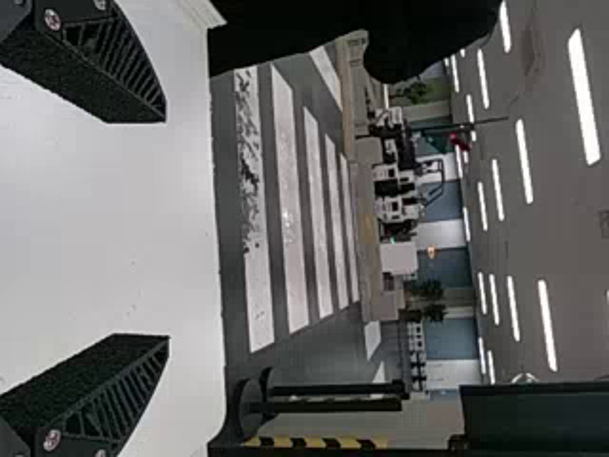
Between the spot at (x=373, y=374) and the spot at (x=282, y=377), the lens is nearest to the spot at (x=282, y=377).
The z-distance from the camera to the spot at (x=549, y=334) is 5.61 m.
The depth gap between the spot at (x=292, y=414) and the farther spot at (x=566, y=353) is 2.26 m.
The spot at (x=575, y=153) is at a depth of 4.12 m.
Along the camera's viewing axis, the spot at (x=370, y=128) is 7.23 m out.
